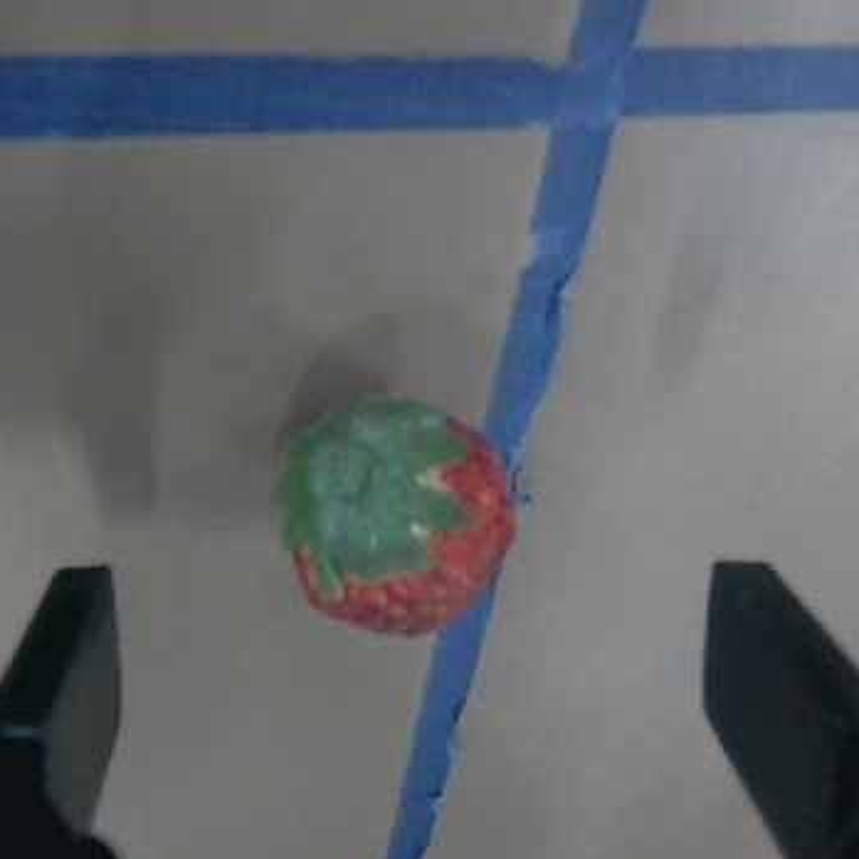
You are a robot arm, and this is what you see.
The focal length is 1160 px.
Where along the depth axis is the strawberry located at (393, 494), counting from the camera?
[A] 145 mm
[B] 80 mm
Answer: [A] 145 mm
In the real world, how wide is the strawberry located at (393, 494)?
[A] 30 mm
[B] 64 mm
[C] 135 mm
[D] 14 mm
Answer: [A] 30 mm
